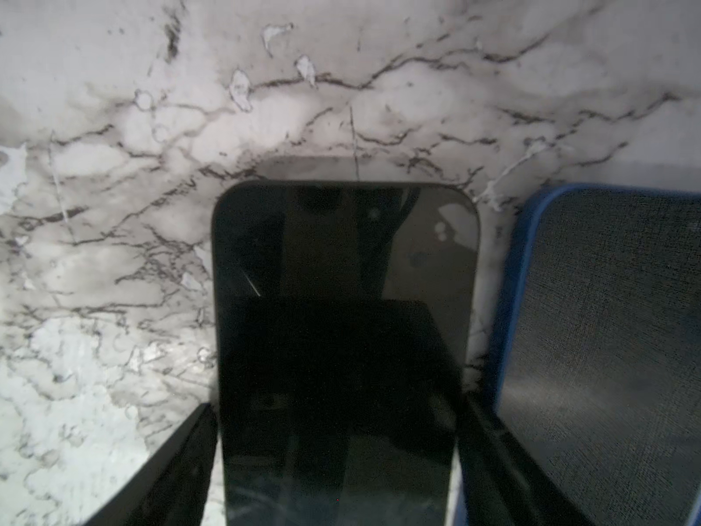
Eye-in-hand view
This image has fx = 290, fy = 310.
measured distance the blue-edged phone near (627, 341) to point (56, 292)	17 cm
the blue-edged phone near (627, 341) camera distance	9 cm
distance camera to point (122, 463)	9 cm
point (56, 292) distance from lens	8 cm
